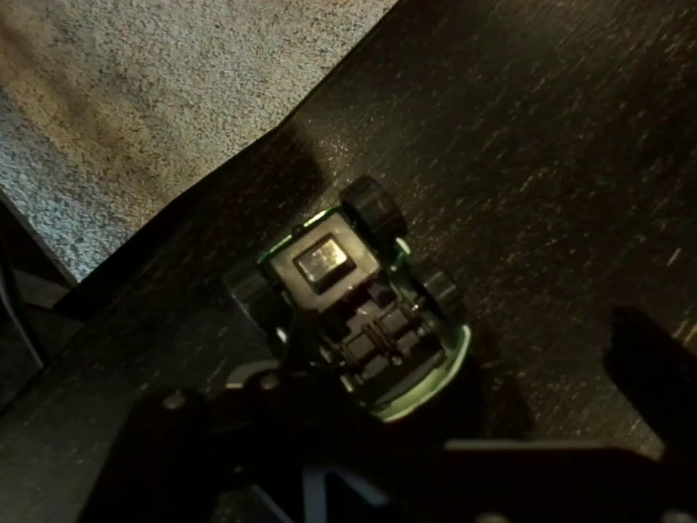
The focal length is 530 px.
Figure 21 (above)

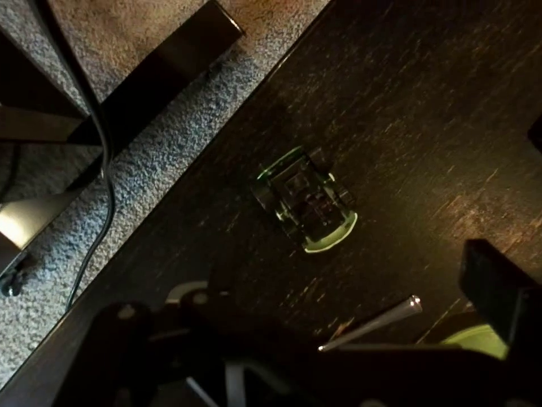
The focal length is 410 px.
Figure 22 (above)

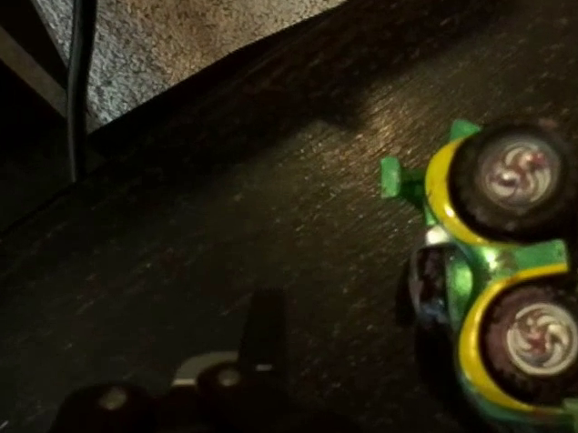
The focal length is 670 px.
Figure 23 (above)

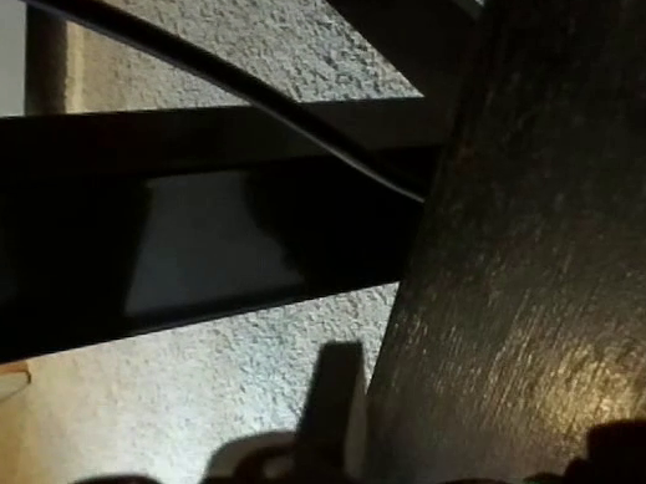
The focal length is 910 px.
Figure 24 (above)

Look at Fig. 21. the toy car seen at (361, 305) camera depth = 161 mm
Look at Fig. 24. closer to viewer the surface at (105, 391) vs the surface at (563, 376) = the surface at (563, 376)
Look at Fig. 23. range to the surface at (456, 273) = 160 mm
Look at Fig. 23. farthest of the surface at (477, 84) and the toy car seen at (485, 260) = the surface at (477, 84)
